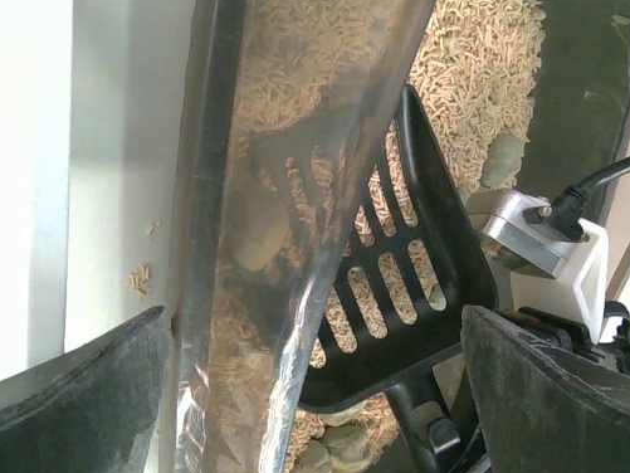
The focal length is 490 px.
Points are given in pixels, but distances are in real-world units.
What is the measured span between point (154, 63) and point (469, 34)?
14.3cm

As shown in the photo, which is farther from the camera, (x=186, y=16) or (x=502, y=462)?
(x=186, y=16)

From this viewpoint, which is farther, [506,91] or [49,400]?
[506,91]

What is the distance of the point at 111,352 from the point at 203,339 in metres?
0.03

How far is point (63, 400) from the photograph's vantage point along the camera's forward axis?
87 mm

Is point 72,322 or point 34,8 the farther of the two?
point 72,322

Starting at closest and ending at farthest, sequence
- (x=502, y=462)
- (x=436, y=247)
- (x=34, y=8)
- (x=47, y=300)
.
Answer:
(x=502, y=462) < (x=34, y=8) < (x=47, y=300) < (x=436, y=247)

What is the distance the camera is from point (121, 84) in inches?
7.02

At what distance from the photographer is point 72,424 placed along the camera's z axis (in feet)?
0.29

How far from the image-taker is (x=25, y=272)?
17.1 centimetres

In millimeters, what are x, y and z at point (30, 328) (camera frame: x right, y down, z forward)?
(-103, 33, 176)

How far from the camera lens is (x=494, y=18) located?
23.8 cm

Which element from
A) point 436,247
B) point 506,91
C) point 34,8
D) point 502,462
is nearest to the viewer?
point 502,462

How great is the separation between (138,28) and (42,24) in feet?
0.10

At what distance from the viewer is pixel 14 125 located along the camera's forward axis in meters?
0.16

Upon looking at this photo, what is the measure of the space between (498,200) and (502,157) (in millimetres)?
79

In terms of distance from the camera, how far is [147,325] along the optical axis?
129 mm

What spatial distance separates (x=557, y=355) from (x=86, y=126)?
164 millimetres

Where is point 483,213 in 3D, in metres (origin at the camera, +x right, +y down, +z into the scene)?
(0.073, -0.010, 0.212)

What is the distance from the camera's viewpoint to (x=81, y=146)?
0.576 feet

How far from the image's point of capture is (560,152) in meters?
0.30

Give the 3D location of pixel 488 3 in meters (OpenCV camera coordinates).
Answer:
(0.082, -0.110, 0.232)

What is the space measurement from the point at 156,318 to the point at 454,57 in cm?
17.7
